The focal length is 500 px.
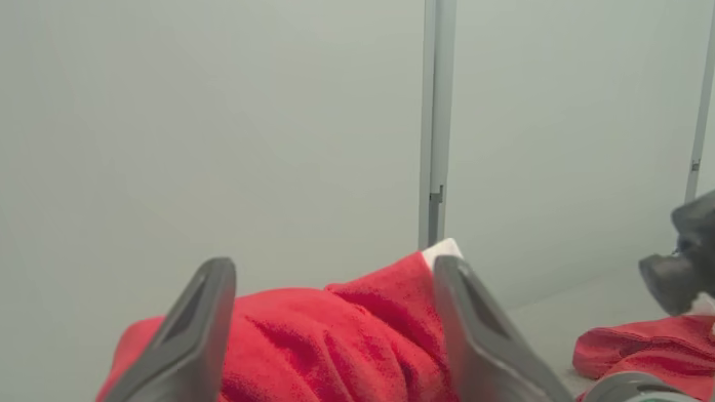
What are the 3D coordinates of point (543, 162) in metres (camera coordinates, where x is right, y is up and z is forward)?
(0.417, 0.085, 1.143)

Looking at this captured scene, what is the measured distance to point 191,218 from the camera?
702 mm

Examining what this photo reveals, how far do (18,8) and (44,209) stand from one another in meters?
0.229

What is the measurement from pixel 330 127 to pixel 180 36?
0.871 ft

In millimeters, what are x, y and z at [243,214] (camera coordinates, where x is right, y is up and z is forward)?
(-172, -21, 750)

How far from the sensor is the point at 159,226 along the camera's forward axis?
2.219 ft

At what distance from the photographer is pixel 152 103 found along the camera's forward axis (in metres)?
0.649

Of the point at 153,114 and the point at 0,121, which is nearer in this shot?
the point at 0,121

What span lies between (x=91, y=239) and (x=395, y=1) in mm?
598

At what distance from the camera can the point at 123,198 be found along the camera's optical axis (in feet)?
2.113

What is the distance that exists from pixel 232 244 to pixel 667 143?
1281 mm

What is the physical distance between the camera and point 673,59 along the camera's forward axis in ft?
4.442

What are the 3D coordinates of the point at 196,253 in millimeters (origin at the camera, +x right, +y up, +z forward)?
(-233, -77, 712)

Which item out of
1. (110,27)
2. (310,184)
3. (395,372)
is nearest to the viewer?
(395,372)

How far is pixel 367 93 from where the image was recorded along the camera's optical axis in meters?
0.852

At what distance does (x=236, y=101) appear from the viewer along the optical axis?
0.718 metres

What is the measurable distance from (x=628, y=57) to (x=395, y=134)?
2.336ft

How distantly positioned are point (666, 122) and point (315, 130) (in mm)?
1101

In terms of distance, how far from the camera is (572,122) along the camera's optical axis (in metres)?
1.170

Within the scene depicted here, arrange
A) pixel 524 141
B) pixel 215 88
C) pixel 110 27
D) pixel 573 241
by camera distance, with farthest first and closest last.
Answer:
pixel 573 241
pixel 524 141
pixel 215 88
pixel 110 27

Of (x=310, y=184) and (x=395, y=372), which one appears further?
(x=310, y=184)

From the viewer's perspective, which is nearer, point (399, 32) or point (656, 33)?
point (399, 32)

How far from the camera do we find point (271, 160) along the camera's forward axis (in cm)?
76.5
